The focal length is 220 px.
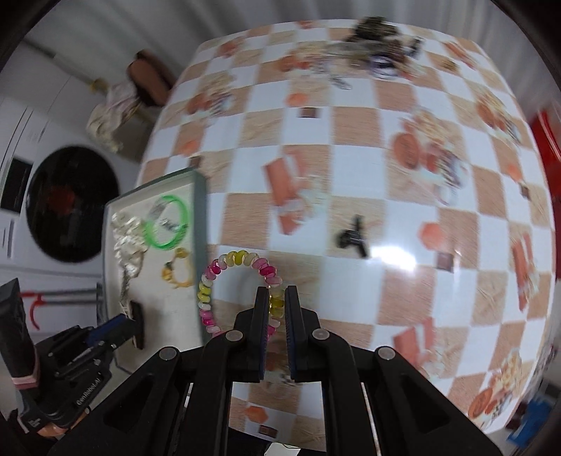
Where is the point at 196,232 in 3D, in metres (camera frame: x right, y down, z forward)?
(-0.089, -0.008, 0.235)

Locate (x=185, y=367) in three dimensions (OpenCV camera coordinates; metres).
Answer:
(-0.031, 0.045, 0.061)

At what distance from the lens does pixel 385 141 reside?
215 mm

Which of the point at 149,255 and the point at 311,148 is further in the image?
the point at 149,255

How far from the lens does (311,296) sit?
8.56 inches

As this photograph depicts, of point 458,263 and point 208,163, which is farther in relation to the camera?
point 208,163

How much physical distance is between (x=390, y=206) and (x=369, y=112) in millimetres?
131

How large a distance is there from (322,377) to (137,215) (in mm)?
352

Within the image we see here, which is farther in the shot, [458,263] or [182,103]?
[182,103]

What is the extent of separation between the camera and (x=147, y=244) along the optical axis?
0.278 m

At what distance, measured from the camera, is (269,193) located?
24.8 centimetres

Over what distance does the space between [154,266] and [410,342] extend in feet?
1.113

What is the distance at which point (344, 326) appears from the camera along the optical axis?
0.203 metres

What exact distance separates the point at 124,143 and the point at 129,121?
0.517ft

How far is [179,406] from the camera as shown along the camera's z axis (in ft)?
0.163

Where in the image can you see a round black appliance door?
(70, 203)

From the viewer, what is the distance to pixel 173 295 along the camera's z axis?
0.857 ft

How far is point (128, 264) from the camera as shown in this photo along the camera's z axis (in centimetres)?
26.8
